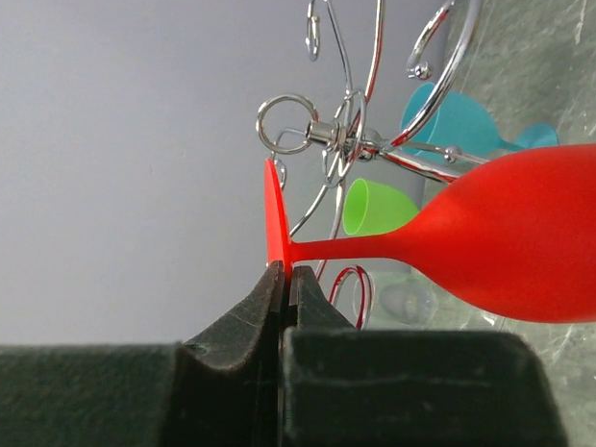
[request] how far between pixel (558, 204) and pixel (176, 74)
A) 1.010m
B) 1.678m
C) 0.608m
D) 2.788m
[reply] C
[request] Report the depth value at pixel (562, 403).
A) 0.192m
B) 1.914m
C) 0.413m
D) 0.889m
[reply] C
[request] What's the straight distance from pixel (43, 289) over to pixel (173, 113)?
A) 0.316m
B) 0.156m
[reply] A
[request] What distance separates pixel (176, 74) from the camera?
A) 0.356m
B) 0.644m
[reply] B
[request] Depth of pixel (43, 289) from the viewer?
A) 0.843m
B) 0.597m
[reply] B
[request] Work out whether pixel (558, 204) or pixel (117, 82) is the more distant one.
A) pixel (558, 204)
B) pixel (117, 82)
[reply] B
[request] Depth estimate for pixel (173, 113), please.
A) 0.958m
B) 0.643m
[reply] B
